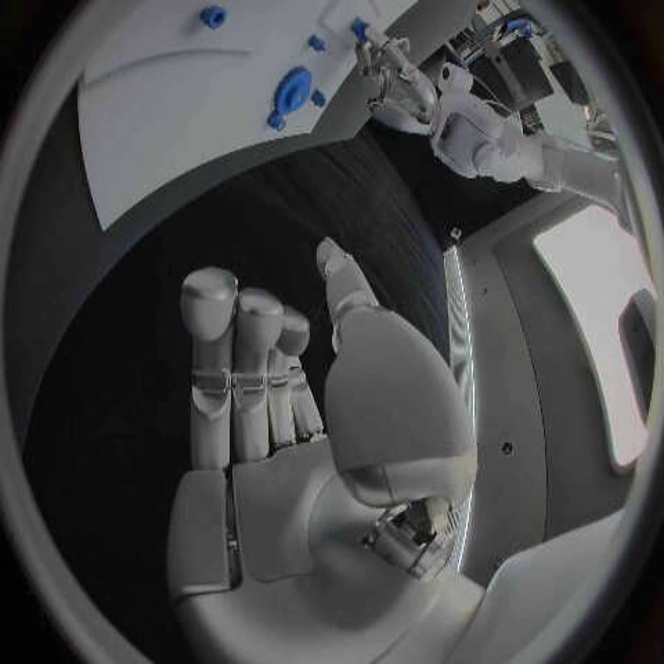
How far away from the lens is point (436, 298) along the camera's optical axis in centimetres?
176.8

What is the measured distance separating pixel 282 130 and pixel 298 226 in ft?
1.902

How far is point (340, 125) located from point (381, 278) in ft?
2.630

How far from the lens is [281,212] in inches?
29.76

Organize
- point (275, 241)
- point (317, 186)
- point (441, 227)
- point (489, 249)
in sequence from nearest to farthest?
point (275, 241), point (317, 186), point (489, 249), point (441, 227)

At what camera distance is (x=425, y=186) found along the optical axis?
2389 mm

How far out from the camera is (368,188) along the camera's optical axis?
1.441 m

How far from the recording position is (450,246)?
2677 millimetres

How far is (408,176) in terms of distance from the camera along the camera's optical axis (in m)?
2.412

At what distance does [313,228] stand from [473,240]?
2941 millimetres

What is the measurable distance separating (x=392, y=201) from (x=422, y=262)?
61.8 centimetres

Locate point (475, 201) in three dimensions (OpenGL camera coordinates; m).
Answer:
(2.400, 1.687, -2.156)

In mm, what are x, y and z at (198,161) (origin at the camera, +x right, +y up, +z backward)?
(-141, 152, -145)

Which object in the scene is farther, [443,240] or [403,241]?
[443,240]

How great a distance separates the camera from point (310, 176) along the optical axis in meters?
0.965

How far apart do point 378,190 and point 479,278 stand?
5.060 feet

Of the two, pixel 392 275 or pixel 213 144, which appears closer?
pixel 213 144

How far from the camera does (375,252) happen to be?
117.1 cm

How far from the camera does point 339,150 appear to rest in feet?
4.358

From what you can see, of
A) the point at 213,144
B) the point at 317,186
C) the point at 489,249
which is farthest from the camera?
the point at 489,249

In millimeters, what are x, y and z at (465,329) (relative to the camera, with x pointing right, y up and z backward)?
(1465, 18, -1644)

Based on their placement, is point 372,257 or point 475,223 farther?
point 475,223

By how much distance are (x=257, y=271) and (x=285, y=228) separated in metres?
0.236
